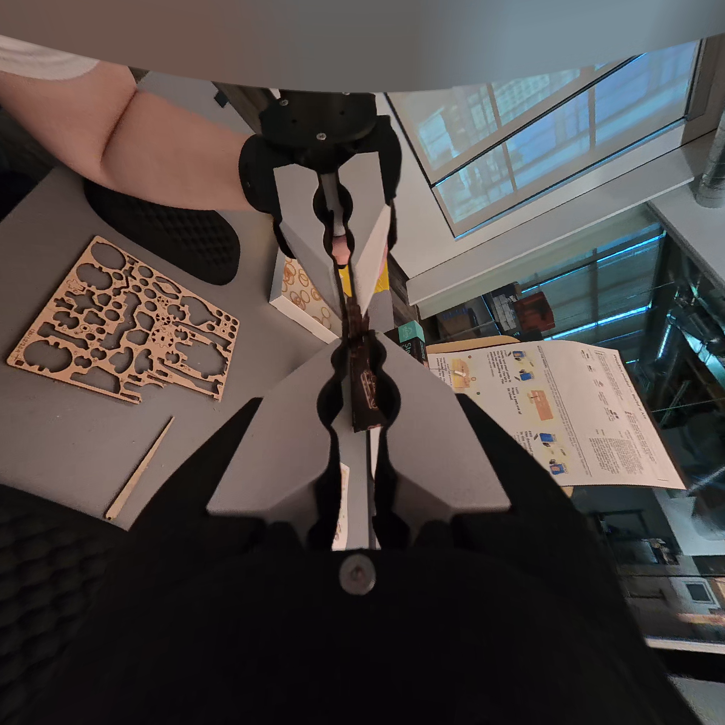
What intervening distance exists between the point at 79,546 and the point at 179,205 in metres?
0.323

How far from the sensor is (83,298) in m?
0.302

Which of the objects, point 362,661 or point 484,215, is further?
point 484,215

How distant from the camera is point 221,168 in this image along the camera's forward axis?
28.8 centimetres

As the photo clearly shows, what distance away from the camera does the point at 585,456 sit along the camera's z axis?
1.653ft

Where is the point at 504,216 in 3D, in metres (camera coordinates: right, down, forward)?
(1.504, -1.540, 3.218)

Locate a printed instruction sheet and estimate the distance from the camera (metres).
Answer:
(569, 412), 0.547 metres

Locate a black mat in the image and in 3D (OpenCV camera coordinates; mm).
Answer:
(176,231), at (-240, -169, 393)

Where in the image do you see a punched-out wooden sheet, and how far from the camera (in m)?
(121, 321), 0.322 m

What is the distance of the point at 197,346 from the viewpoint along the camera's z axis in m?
0.388

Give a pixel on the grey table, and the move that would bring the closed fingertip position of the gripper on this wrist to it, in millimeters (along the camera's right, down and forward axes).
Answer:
(78, 431), offset (-248, 74, 114)

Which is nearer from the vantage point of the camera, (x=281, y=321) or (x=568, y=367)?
(x=281, y=321)

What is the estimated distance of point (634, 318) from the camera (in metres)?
4.746

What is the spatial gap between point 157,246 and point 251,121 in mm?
2270

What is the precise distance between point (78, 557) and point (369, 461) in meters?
0.465

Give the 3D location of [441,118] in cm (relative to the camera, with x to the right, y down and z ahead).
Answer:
(66.4, -204.6, 255.4)

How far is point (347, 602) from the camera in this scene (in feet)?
0.155

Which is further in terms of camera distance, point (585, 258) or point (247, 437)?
point (585, 258)

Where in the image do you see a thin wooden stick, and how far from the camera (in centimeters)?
(137, 471), 29.2 centimeters

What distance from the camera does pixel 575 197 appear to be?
305.1 cm

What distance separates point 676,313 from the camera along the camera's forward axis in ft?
11.906

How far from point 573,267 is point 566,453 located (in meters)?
4.379
